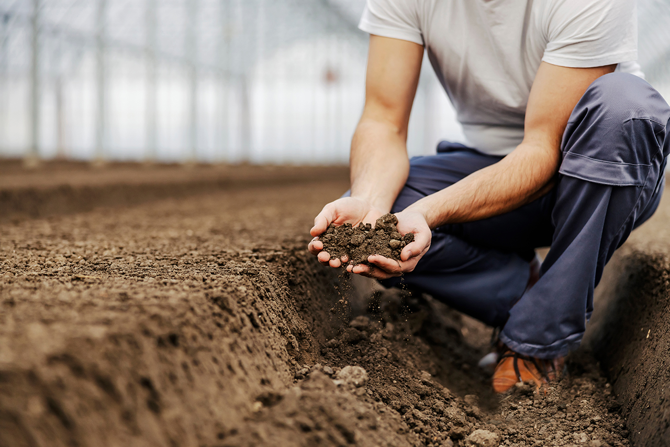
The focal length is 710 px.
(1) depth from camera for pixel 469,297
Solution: 1.289 meters
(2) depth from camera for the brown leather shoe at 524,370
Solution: 1.152 meters
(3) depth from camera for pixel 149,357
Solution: 0.781 meters
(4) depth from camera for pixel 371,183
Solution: 1.223 meters
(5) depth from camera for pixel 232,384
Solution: 0.843 meters
